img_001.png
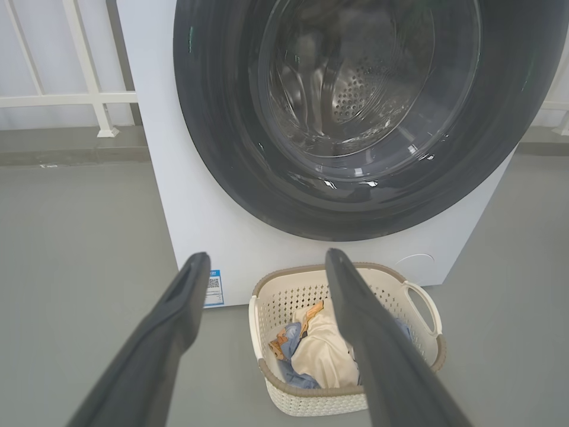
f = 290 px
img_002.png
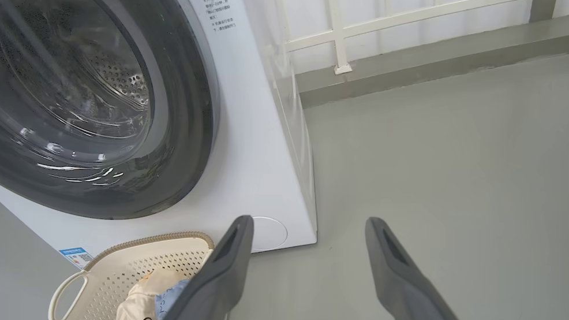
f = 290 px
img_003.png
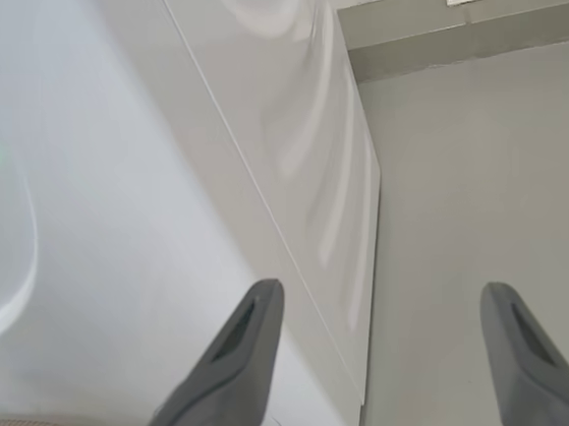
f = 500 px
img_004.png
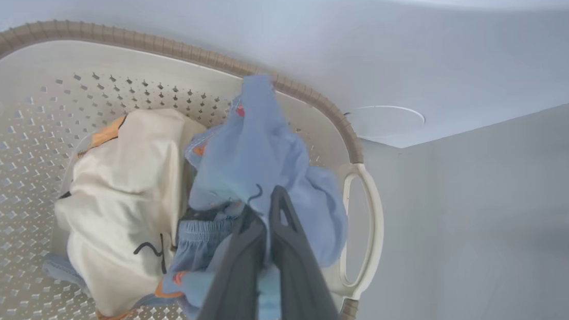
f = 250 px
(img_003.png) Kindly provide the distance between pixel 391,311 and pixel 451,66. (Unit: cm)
Pixel 391,311 and pixel 451,66 are 54.9 cm apart.
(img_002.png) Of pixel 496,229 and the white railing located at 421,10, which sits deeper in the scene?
Comparing how far pixel 496,229 and the white railing located at 421,10 are from the camera, the farther is the white railing located at 421,10.
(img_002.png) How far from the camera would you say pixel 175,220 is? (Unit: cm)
Pixel 175,220 appears at a camera distance of 54.9 cm.
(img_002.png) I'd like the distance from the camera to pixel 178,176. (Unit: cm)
From where the picture was taken, pixel 178,176 is about 43.2 cm away.
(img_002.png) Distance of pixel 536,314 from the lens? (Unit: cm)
From the lens, pixel 536,314 is about 36.0 cm away.
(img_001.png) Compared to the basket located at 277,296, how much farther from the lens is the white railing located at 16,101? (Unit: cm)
The additional distance from the camera to the white railing located at 16,101, beyond the basket located at 277,296, is 43.7 cm.
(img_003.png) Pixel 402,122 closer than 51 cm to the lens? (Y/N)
N
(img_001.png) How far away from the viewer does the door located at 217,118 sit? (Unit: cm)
Relative to the camera, the door located at 217,118 sits at a depth of 35.5 cm.
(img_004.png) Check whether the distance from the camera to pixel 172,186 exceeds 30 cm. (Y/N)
N
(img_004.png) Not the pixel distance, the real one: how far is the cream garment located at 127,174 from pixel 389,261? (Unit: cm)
Pixel 389,261 lies at a distance from the cream garment located at 127,174 of about 38.5 cm.
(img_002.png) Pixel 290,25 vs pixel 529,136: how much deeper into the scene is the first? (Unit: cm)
From the viewpoint, pixel 290,25 is farther than pixel 529,136 by approximately 46.2 cm.
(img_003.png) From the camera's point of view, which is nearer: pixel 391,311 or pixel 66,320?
Pixel 391,311 and pixel 66,320 differ in depth, and the closer of them is pixel 66,320.
